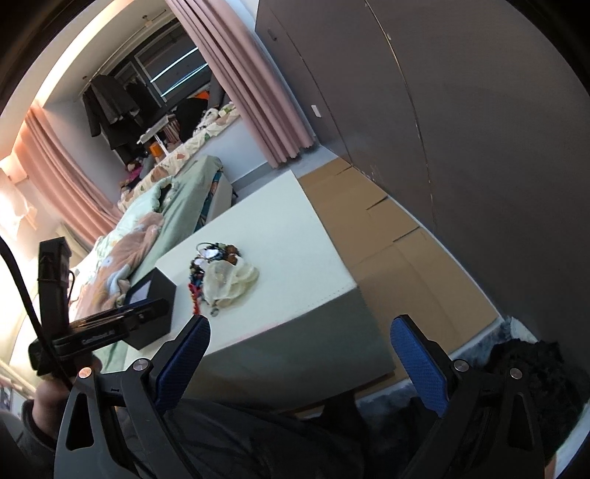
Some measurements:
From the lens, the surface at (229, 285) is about 0.273m away.
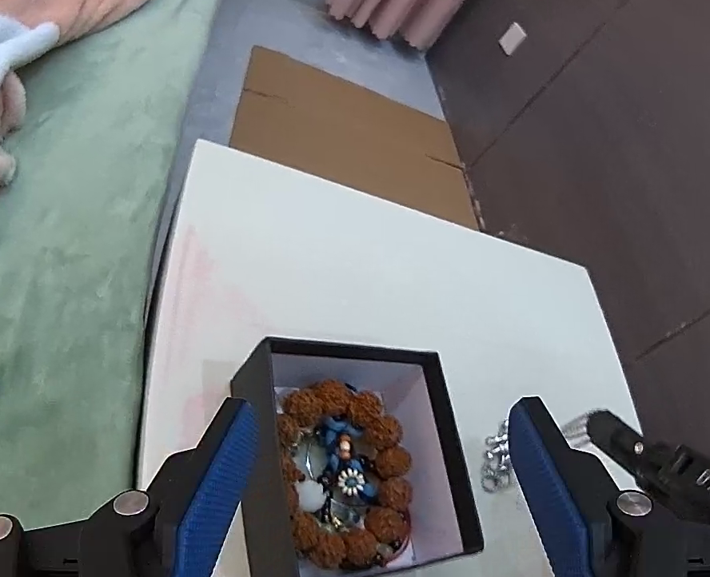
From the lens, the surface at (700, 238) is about 0.702m away.
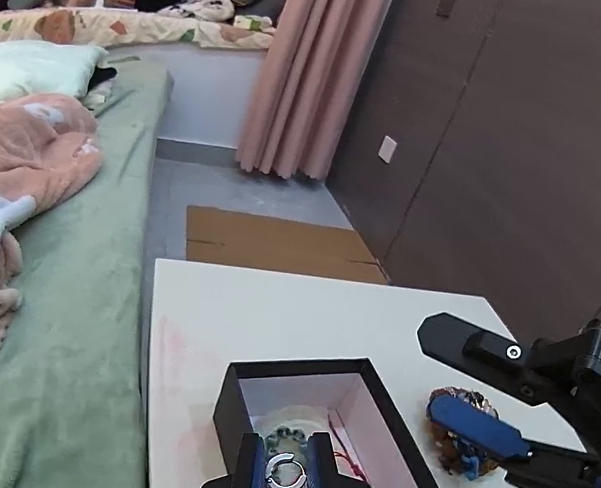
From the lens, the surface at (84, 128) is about 0.616m away.
